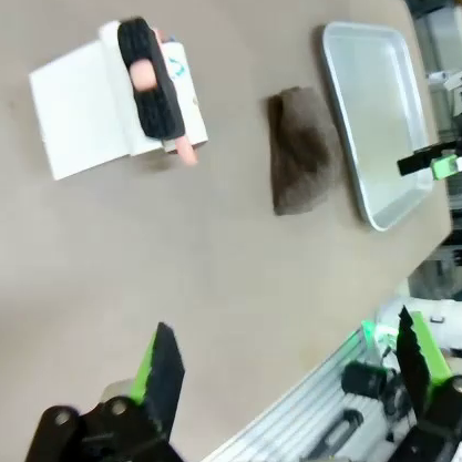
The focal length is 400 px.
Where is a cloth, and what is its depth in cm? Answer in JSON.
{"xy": [305, 143], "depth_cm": 50.0}
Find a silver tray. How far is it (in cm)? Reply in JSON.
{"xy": [378, 104], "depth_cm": 73.9}
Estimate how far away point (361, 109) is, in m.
0.691
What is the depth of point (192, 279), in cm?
42.5
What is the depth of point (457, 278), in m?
2.865
